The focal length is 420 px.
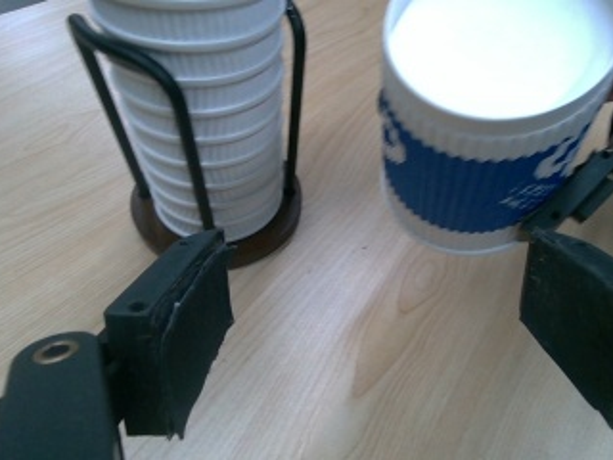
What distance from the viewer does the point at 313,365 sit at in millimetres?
216

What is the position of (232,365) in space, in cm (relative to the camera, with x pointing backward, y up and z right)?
(-21.5, -6.9, -3.7)

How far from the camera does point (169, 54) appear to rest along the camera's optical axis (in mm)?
158

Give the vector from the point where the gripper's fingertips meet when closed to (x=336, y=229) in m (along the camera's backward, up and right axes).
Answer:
(-0.162, 0.008, 0.003)

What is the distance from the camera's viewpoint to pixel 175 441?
192 millimetres

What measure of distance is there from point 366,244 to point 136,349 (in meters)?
0.211

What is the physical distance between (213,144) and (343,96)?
8.24 inches

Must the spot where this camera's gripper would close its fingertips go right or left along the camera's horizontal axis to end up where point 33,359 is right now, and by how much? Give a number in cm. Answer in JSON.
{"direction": "left", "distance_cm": 5.8}

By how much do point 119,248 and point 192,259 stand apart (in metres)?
0.192

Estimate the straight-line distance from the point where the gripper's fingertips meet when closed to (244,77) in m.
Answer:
0.102

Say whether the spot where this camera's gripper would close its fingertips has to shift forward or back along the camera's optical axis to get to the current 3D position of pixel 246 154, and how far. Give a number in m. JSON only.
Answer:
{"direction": "forward", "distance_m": 0.092}

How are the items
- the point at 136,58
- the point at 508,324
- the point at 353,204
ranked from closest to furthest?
1. the point at 136,58
2. the point at 508,324
3. the point at 353,204

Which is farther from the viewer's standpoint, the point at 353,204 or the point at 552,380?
the point at 353,204

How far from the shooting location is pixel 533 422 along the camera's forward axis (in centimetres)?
20.1

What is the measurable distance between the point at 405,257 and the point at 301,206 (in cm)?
7.8

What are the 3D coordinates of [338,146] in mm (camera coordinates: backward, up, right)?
(-327, 66, 25)

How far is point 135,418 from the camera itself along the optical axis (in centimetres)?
7.2

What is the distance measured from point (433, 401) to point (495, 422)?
3.1 cm

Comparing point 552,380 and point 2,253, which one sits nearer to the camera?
point 552,380

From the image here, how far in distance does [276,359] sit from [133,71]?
5.86 inches

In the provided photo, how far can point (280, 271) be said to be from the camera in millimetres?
252

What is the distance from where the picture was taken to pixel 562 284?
79 millimetres

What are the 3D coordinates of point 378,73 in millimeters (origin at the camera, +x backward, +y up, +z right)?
(-398, 151, 70)

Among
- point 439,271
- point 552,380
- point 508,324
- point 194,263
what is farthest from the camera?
point 439,271

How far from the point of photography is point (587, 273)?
7.2 centimetres

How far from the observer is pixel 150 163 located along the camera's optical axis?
0.703 ft
